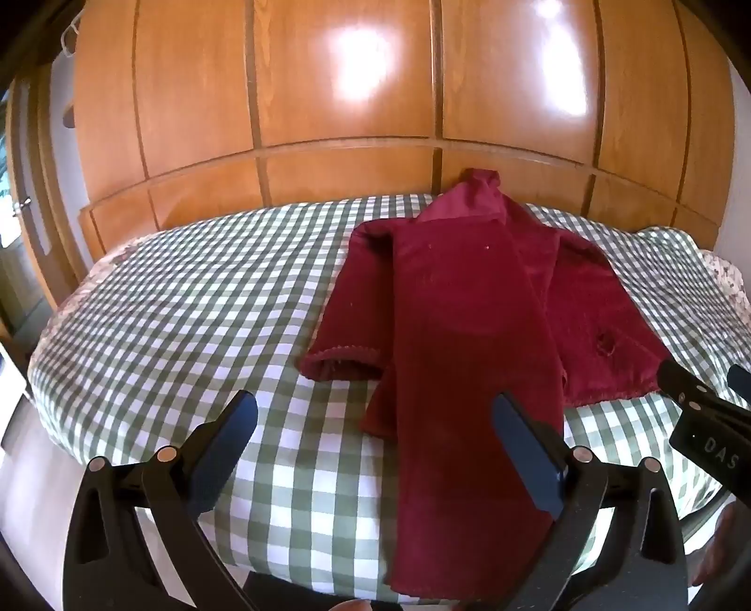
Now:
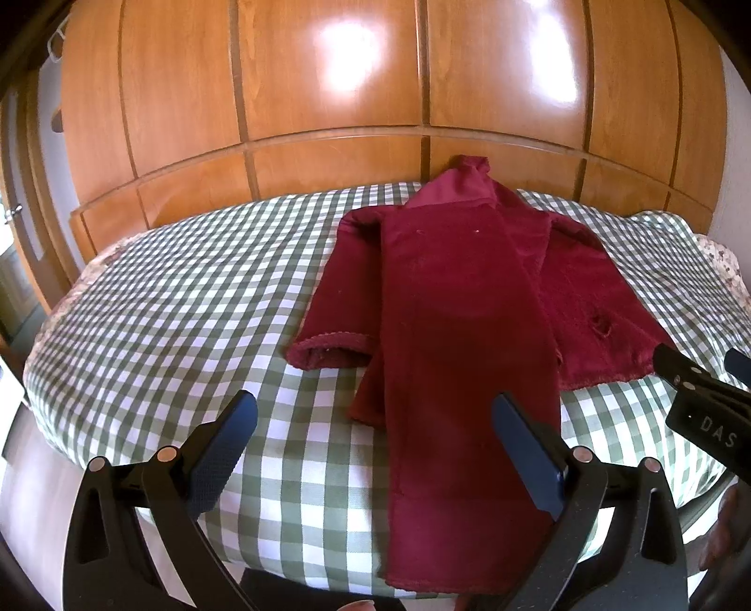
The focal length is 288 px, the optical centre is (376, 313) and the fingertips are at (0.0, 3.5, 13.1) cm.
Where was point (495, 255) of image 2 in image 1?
[503, 272]
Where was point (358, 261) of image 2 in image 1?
[369, 273]
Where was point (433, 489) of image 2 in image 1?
[441, 499]
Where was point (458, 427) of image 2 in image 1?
[466, 442]
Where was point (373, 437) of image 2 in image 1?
[383, 449]
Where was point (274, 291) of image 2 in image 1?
[286, 300]
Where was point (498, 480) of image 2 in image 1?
[501, 493]
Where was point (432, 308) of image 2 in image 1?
[442, 325]
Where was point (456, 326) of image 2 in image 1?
[466, 344]
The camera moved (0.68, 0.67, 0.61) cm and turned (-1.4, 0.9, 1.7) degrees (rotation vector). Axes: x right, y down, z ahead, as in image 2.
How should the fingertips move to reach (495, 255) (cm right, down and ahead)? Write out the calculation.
Same point in image 1: (503, 272)
Lens distortion: small
Corrected for the turn = (503, 272) rotated by (1.4, -0.9, -1.7) degrees = (497, 261)
Shift in y = 261 - 255 = 6 px, too small to triangulate
Depth by eye ≈ 27.3 cm
Right of the camera ≈ 12.2 cm
Down from the camera ≈ -5.9 cm
From the fingertips = (right, down, depth) - fingertips = (12.2, -5.9, 27.3) - (0.0, 3.5, 13.1) = (12.2, -9.4, 14.2) cm
Between the fingers? no
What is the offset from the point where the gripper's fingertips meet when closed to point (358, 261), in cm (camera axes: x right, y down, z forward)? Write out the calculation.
Same point in image 1: (369, 273)
Lens distortion: small
Corrected for the turn = (369, 273) rotated by (1.4, -0.9, -1.7) degrees = (363, 266)
Shift in x = 363 - 358 = 5 px, too small to triangulate
Depth by eye ≈ 34.4 cm
Right of the camera = (x - centre x) × depth / focal length = (358 - 376) × 34.4 / 288 = -2.1 cm
Down from the camera = (y - centre y) × depth / focal length = (261 - 313) × 34.4 / 288 = -6.2 cm
From the fingertips = (right, down, depth) - fingertips = (-2.1, -6.2, 34.4) - (0.0, 3.5, 13.1) = (-2.1, -9.7, 21.3) cm
Between the fingers? no
